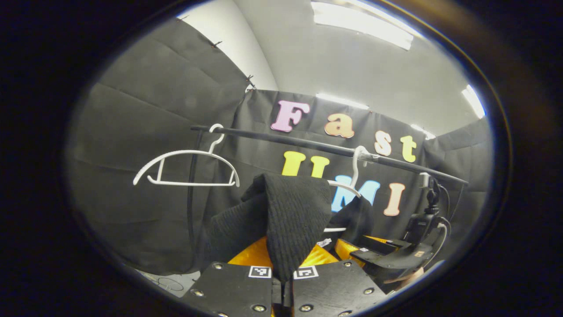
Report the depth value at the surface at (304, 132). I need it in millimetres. Depth: 1145 mm.
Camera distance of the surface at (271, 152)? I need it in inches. That's 42.0 in.
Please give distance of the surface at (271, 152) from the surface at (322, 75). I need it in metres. 2.606 m or so.
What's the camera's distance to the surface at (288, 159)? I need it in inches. About 40.5 in.
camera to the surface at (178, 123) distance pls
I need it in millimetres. Roughly 718 mm.
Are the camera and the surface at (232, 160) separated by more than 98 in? no
